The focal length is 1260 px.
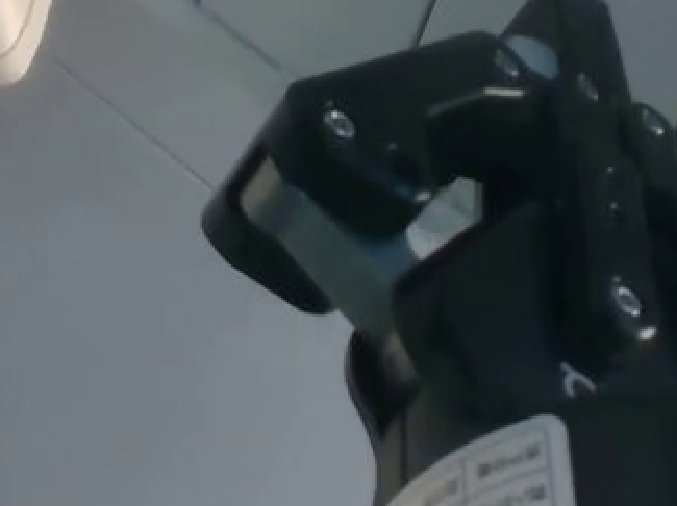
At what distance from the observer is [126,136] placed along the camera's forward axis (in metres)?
1.321

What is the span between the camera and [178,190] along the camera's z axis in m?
1.301

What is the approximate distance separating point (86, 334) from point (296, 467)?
25.2 centimetres

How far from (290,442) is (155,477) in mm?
136

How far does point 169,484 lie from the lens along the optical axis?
1.240 m

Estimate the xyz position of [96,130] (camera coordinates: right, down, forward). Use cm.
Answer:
(-25.1, -12.8, 132.7)

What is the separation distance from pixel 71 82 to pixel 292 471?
1.544ft

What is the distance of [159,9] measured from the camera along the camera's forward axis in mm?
439

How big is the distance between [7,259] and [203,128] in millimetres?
240

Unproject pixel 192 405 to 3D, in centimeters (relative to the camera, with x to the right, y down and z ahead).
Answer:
(-14.3, 14.9, 125.5)

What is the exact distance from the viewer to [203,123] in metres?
1.313

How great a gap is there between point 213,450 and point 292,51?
2.898ft

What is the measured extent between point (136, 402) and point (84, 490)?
0.096 metres

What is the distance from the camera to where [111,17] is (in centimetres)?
135.2

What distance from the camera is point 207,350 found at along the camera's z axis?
4.148ft

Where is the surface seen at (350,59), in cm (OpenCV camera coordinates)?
(0.4, -6.0, 38.8)

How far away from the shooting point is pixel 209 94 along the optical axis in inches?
51.89

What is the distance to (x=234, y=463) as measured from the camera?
4.061 feet
